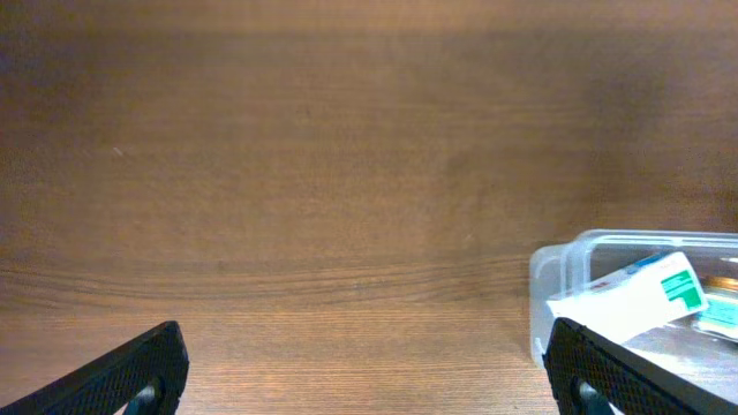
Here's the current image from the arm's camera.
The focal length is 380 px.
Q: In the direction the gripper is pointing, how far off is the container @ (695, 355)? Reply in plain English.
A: The along-axis distance from the fingertips to the container @ (695, 355) works out to 18cm.
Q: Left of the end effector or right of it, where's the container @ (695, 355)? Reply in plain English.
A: Compared with the jaws, the container @ (695, 355) is off to the right.
